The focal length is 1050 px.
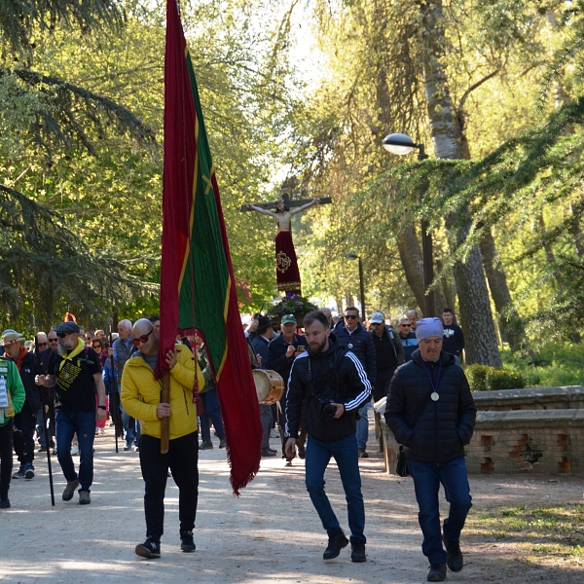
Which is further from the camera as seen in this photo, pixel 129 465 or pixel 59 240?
pixel 59 240

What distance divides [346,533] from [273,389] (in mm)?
5376

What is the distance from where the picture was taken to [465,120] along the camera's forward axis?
29.1m

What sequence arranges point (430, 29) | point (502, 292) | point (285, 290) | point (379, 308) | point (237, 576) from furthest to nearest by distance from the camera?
point (379, 308) > point (502, 292) > point (285, 290) > point (430, 29) > point (237, 576)

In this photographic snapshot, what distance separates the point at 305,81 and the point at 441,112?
45.1ft

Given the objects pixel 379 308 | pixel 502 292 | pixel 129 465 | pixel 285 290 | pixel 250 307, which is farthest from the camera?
pixel 379 308

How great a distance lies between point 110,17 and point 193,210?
11.0 m

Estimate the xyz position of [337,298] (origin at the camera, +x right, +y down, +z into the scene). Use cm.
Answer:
(296, 41, 6875)

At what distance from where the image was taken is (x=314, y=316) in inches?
334

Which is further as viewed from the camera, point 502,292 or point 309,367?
point 502,292

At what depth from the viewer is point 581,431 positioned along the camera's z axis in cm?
1234

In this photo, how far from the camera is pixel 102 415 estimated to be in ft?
39.3

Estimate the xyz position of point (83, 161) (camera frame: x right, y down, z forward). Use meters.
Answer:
(-5.79, -3.63, 29.20)

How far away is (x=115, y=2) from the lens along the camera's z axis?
19266mm

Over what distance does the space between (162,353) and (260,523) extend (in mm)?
2416

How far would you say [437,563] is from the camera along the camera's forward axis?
24.3 feet

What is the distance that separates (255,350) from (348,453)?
841 centimetres

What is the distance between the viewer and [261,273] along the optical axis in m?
42.8

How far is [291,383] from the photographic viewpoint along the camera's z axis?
8.56 meters

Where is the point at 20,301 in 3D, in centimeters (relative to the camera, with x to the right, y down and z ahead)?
(-525, 18, 2041)

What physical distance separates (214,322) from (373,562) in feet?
7.77

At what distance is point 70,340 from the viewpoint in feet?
38.6

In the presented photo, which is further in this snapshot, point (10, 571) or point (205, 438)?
point (205, 438)
